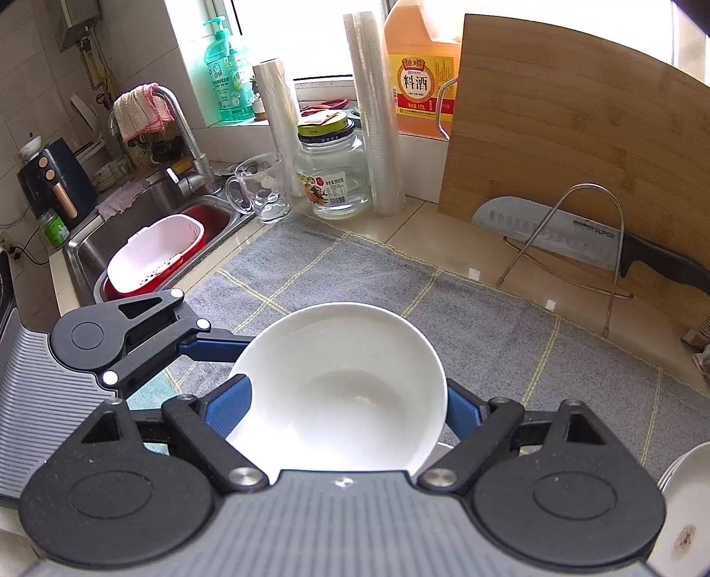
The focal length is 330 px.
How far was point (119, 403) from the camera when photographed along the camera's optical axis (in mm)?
79

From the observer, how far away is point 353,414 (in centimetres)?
15.0

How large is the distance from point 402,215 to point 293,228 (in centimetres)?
16.8

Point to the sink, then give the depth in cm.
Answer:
[95, 243], 78.9 cm

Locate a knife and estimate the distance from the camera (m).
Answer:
(577, 240), 0.271 m

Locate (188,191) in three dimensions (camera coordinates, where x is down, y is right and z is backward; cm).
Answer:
(-24.5, -33.3, -62.5)

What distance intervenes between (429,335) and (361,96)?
30.3 cm

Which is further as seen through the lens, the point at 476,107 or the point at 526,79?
the point at 476,107

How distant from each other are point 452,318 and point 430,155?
9.73 inches

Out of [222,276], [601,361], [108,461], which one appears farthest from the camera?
[222,276]

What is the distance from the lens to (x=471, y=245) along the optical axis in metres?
0.411

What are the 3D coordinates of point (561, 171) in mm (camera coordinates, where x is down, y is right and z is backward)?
(-135, 220, -261)

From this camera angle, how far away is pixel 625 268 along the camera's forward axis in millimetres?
240

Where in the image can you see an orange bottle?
(417, 84)

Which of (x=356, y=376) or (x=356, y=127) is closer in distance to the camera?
(x=356, y=376)

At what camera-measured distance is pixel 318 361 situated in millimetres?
164

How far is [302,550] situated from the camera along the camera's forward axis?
0.038 meters

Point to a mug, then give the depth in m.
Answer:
(262, 191), 0.479 m

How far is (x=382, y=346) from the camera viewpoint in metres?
0.155

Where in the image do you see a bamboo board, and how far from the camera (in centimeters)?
(555,147), 25.6 centimeters

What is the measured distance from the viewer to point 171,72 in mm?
632

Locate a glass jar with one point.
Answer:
[333,178]

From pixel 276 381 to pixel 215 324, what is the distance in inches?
10.73
